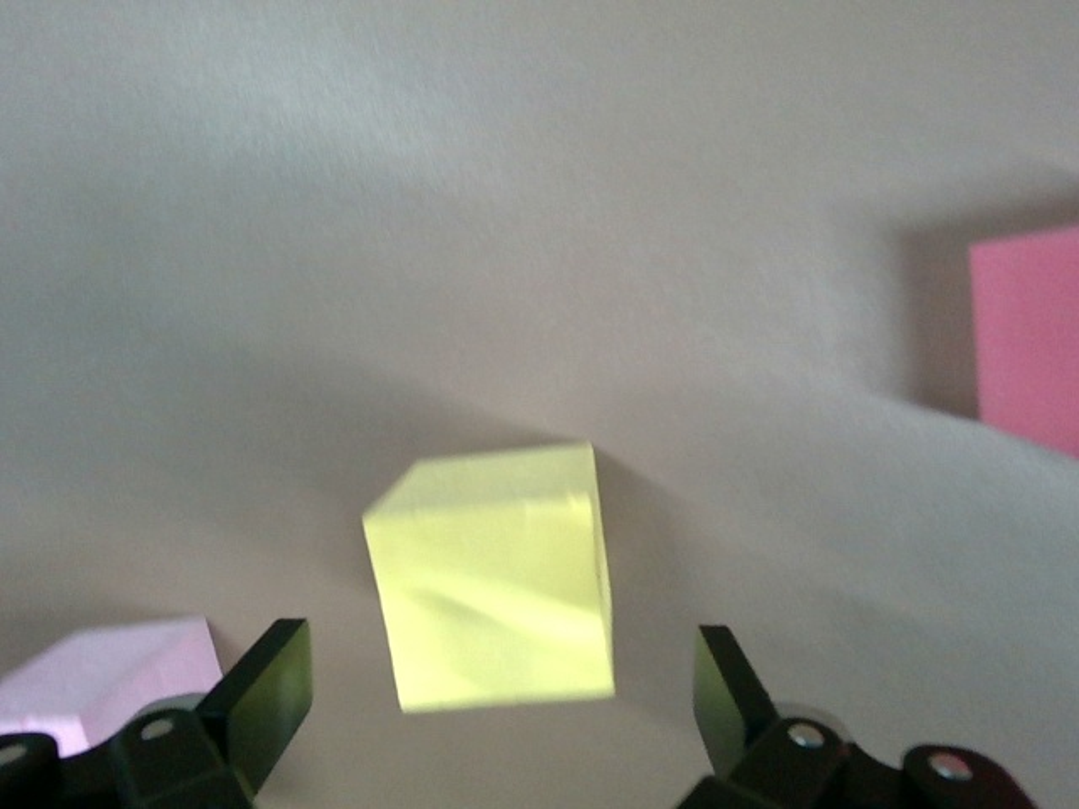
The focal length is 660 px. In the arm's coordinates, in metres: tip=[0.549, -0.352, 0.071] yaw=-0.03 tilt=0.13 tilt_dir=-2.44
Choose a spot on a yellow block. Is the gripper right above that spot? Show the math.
Yellow block: pixel (493, 583)
Where the gripper would land: (513, 623)
Gap right in the image ~ -0.005 m
Gap up in the image ~ 0.012 m
Image right, in the arm's axes = (cos(yaw), sin(yaw)) = (cos(-0.03), sin(-0.03)) = (1.000, -0.030)
Image up, in the arm's axes = (-sin(yaw), cos(yaw)) = (0.030, 1.000)
Move = gap right * image right + gap up * image up = -0.005 * (1.000, -0.030) + 0.012 * (0.030, 1.000) = (-0.005, 0.012) m
Target = tip + move = (0.549, -0.352) + (-0.005, 0.012) = (0.544, -0.340) m
Length of the move = sqrt((-0.005)**2 + 0.012**2) = 0.013 m
Lined up (within 0.02 m)? 0.013 < 0.02, so yes
